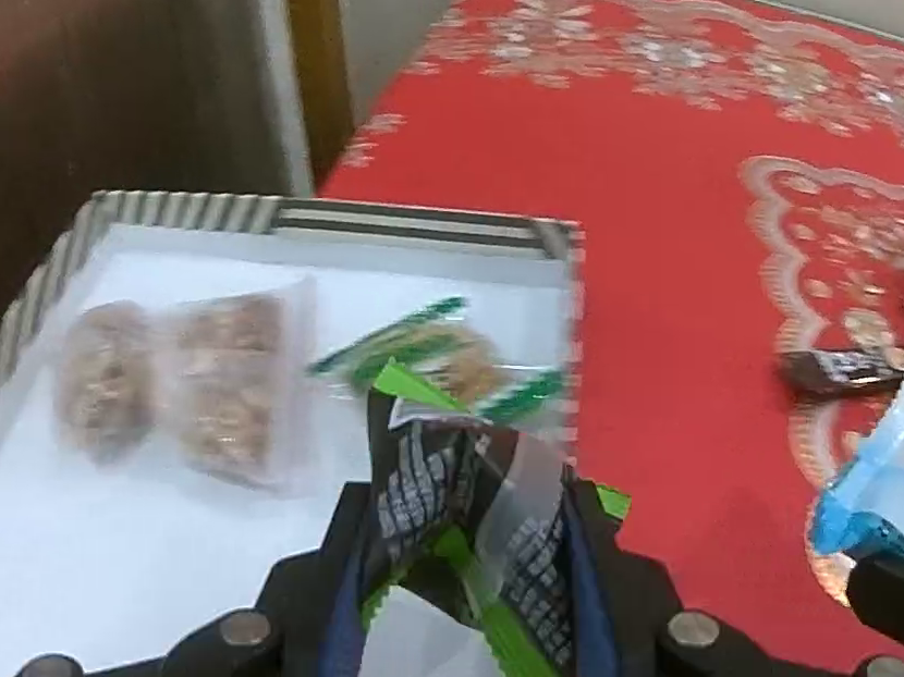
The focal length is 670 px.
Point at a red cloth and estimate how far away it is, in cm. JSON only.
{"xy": [756, 167], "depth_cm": 36.0}
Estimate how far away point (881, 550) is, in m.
0.111
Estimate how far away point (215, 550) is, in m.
0.202
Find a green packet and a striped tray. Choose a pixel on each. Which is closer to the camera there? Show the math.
Green packet: pixel (465, 495), depth: about 10.5 cm
Striped tray: pixel (368, 225), depth: about 27.2 cm
Compare the depths: 10.5 < 27.2
Closer to the camera: green packet
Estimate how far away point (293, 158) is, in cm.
71.8
